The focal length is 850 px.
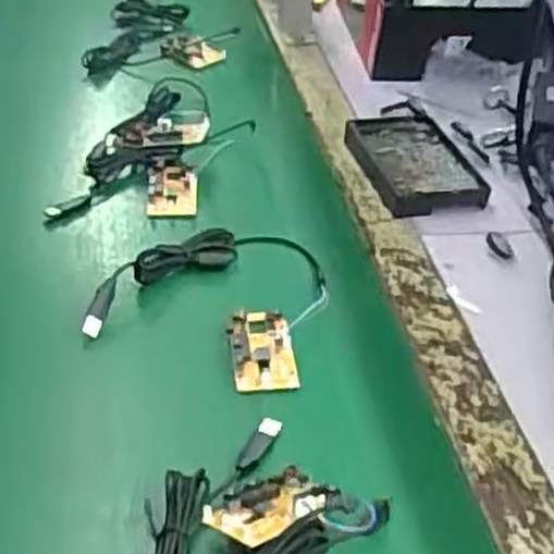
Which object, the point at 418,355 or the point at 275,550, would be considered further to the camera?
the point at 418,355

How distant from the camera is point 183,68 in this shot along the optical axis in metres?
1.016

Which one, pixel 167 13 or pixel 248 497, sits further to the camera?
pixel 167 13

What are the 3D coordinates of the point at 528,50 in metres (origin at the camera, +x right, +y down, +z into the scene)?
(0.276, -0.251, 0.981)

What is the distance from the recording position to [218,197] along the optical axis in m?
0.788

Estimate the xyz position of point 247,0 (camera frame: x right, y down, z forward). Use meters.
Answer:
(-0.045, -0.413, 1.270)

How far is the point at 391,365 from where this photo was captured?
64.4cm

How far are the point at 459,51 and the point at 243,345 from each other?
0.535 m

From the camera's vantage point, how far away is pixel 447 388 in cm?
62.3

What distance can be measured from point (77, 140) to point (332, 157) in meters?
0.264

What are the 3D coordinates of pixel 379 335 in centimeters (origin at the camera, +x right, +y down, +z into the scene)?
(7.8, 4.6, 67.0)

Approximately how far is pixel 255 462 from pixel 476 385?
180 mm

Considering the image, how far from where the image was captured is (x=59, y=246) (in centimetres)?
74.4

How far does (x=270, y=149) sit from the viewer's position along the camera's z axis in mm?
848

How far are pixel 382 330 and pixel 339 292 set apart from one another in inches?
2.30

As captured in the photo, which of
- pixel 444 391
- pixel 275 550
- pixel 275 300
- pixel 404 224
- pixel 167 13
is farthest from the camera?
pixel 167 13

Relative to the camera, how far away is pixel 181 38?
3.486ft

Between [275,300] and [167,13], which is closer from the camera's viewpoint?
[275,300]

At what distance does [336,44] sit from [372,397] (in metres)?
0.576

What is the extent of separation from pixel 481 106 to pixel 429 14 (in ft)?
0.393

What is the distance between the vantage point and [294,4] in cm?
121.9

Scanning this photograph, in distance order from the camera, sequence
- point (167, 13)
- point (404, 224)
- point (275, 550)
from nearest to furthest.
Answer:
1. point (275, 550)
2. point (404, 224)
3. point (167, 13)

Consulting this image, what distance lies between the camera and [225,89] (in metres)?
0.984
